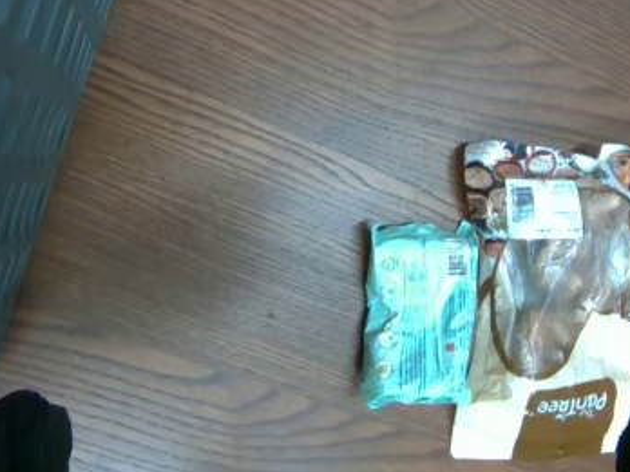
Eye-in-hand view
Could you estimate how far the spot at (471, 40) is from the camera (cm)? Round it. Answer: The camera is separated from the spot at (471, 40) by 40cm.
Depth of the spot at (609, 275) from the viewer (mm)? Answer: The spot at (609, 275) lies at roughly 396mm from the camera.
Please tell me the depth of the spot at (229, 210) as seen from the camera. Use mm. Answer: Seen from the camera, the spot at (229, 210) lies at a depth of 381mm.
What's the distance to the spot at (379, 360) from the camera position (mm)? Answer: The z-distance from the camera to the spot at (379, 360) is 375mm.
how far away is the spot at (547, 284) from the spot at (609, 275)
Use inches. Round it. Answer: The spot at (609, 275) and the spot at (547, 284) are 2in apart.
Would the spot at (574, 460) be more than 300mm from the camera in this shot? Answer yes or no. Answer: Yes
